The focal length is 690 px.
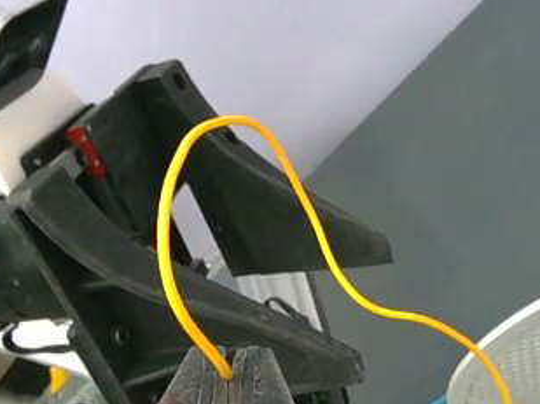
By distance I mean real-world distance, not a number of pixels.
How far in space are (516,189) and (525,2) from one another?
163mm

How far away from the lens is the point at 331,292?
573 mm

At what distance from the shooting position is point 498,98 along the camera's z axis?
1.709 feet

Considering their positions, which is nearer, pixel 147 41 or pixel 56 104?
pixel 56 104

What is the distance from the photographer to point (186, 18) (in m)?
0.66

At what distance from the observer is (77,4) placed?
63.4 centimetres

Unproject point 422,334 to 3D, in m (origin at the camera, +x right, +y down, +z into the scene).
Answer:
(0.107, 0.094, 0.480)

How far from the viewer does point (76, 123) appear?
254mm

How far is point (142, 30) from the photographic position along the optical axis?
65.8cm

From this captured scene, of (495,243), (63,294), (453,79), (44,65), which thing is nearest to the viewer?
(63,294)

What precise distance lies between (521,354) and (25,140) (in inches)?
7.83

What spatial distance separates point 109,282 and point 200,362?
4.11 inches

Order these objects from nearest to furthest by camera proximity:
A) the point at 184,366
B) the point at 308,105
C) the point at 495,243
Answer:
the point at 184,366 → the point at 495,243 → the point at 308,105

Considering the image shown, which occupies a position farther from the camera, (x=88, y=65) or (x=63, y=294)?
(x=88, y=65)

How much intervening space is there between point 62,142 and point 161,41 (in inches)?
17.12

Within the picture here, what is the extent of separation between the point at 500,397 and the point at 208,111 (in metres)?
0.17

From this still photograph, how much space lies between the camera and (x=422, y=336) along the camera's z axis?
0.48 m

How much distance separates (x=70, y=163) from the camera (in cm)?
24.7

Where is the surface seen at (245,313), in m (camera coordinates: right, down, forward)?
(-0.008, 0.037, 0.223)

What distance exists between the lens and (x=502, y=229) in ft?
1.53

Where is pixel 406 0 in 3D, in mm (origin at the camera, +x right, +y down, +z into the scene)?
(131, -192, 681)

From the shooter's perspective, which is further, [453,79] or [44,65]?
[453,79]

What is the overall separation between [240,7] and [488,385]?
47.5 centimetres
